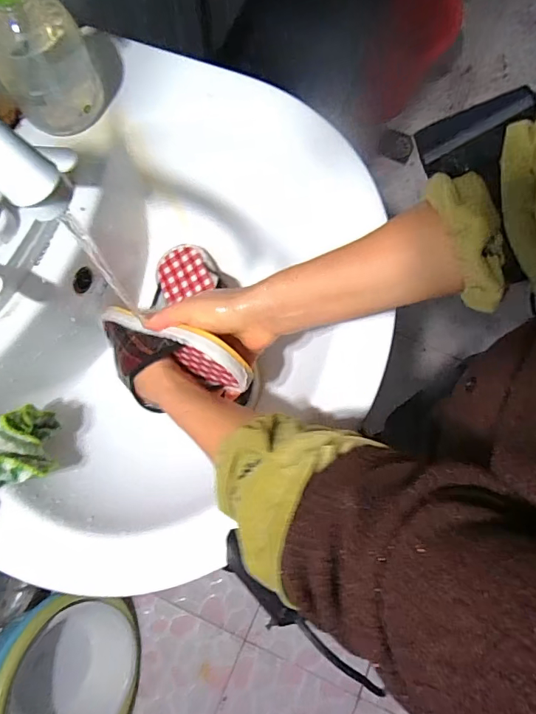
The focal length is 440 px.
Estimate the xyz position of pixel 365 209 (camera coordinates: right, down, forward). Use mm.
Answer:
(98, -151, 461)

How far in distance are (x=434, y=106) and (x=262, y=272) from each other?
4.172ft

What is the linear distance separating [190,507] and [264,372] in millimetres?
171

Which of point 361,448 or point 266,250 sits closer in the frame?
point 361,448

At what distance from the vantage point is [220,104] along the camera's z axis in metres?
0.47

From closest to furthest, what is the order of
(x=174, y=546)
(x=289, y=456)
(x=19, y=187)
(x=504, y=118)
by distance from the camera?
(x=19, y=187) → (x=289, y=456) → (x=504, y=118) → (x=174, y=546)

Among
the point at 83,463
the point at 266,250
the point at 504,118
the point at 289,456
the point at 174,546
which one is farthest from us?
the point at 266,250

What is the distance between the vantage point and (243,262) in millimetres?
531

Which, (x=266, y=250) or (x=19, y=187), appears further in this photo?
(x=266, y=250)

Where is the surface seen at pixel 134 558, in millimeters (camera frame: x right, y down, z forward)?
(-113, 171, 364)

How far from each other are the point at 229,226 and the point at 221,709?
1147 mm

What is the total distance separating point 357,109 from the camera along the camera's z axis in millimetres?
1490

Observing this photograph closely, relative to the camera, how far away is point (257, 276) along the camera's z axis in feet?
1.73

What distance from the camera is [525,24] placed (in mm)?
1529

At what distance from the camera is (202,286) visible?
1.718ft

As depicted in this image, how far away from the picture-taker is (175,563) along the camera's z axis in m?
0.36

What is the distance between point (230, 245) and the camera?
1.748ft

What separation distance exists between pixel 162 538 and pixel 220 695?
96.9cm

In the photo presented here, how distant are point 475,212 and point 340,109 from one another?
57.80 inches

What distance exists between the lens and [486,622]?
0.14 metres

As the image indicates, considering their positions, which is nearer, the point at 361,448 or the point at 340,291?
the point at 361,448

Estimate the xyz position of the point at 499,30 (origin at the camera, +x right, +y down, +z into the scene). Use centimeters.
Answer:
(75.7, -107.5, 153.2)

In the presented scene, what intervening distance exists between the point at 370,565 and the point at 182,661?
1.15 m
